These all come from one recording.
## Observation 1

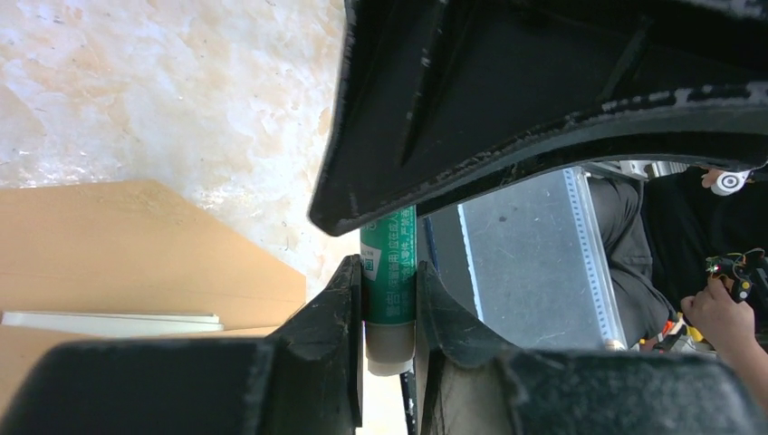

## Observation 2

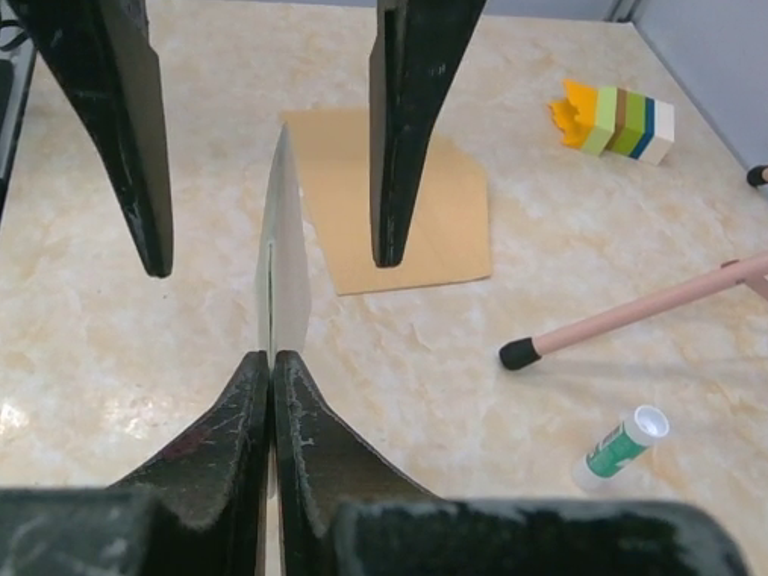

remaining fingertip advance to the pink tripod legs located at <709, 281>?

~6.9 inches

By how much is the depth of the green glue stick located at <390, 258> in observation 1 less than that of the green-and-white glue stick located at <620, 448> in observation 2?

10.0 inches

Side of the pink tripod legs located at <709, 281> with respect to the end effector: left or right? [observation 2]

right

